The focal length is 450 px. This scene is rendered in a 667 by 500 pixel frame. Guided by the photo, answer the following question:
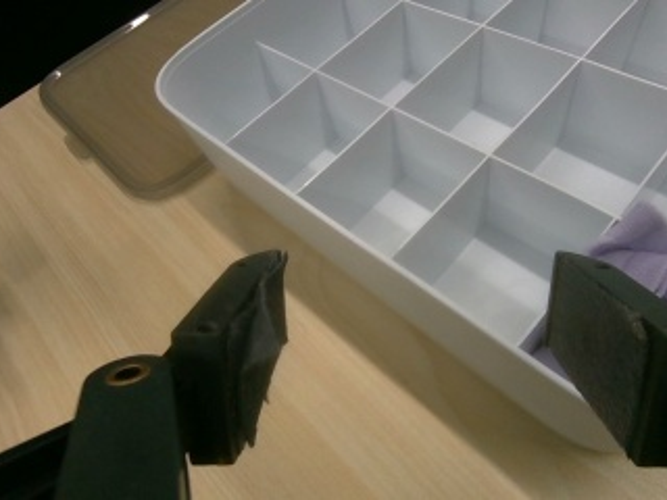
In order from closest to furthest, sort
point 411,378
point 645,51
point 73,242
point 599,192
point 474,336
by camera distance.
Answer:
1. point 474,336
2. point 411,378
3. point 599,192
4. point 645,51
5. point 73,242

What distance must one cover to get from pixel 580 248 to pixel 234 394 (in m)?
0.185

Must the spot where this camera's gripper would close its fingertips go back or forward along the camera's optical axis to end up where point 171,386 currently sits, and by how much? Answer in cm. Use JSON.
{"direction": "back", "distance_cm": 4.6}

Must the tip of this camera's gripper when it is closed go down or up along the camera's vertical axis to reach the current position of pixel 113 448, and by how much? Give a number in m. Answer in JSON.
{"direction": "down", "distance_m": 0.017}

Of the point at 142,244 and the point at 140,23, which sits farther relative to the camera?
the point at 140,23

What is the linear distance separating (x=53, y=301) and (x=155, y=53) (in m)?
0.248

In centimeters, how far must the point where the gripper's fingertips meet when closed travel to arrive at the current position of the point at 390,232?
15.3

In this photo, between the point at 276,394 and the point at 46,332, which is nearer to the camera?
the point at 276,394

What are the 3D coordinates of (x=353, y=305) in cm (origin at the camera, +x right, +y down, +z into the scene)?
(1.1, 3.0, 24.6)

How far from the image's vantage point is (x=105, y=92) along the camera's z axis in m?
0.414

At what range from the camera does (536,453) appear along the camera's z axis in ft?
0.609

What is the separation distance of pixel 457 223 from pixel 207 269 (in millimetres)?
154

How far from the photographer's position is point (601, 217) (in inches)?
6.94

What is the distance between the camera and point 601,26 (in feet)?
0.895

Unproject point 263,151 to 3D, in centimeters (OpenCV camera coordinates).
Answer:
(-4.1, -6.0, 27.8)

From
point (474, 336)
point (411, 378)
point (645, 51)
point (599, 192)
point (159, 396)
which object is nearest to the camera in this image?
point (159, 396)

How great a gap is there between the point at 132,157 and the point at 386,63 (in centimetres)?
20.3

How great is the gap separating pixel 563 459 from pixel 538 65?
0.664 feet

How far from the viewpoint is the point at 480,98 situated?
0.960ft

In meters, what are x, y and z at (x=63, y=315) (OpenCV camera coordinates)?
(-0.166, 0.041, 0.296)

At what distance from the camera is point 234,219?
11.81 inches

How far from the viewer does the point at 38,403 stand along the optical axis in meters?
0.267

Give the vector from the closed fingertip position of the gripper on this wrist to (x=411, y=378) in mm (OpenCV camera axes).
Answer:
(19, 56, 106)

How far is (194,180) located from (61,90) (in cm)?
20.7

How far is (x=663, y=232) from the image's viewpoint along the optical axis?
0.153m

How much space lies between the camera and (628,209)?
0.597ft

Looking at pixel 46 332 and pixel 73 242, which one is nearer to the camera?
pixel 46 332
